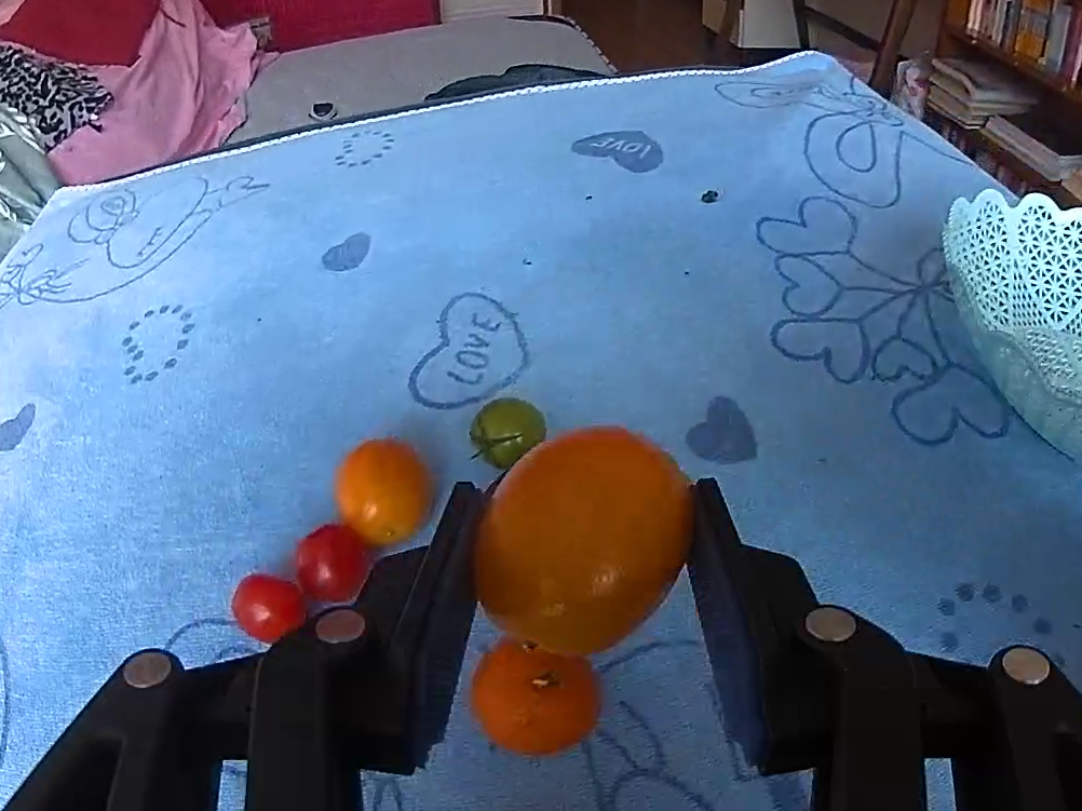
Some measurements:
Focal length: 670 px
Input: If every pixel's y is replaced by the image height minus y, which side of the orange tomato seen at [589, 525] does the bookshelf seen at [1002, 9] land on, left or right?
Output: right
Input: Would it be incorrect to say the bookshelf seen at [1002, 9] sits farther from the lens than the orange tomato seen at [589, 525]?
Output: no
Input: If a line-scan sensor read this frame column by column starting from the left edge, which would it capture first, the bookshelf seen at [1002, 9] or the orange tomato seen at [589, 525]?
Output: the orange tomato
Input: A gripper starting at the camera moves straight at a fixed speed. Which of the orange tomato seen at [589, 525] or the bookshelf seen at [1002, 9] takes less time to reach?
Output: the orange tomato
